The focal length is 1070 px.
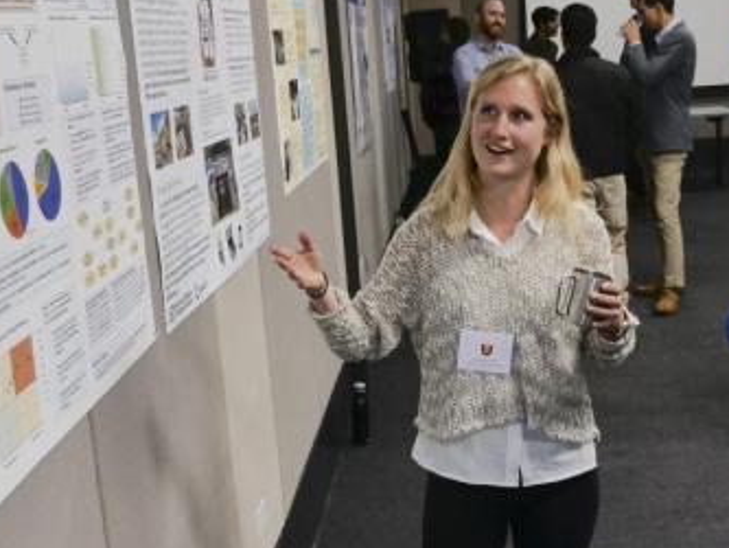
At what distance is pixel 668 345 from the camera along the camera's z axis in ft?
15.6

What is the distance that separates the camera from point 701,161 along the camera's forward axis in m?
10.6

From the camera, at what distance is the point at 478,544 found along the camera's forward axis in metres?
1.77

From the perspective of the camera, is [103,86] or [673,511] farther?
[673,511]

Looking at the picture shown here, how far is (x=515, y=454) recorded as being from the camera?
1.72 metres

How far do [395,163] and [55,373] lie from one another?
21.1 feet

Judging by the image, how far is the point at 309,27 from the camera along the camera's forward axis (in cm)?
360

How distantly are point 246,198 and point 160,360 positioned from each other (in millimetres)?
694

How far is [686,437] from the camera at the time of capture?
3.72m

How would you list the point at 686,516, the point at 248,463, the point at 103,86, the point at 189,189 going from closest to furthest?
the point at 103,86 < the point at 189,189 < the point at 248,463 < the point at 686,516

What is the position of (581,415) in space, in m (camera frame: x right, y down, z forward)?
(0.36, 0.23, 1.74)

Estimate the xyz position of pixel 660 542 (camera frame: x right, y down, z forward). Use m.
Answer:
(0.84, 0.76, 2.97)

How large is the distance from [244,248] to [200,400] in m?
0.47

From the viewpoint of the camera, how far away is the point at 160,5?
1831mm

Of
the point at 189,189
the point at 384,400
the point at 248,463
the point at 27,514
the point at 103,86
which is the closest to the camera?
the point at 27,514

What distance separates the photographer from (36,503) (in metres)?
1.26

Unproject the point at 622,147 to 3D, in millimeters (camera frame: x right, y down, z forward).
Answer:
(1206, -585, 4946)

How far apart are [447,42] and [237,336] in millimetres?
6303

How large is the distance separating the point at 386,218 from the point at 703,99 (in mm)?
5819

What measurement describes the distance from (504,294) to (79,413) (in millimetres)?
706

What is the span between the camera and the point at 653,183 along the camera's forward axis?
17.8 ft

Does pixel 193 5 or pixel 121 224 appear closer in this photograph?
pixel 121 224

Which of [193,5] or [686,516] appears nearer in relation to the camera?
[193,5]
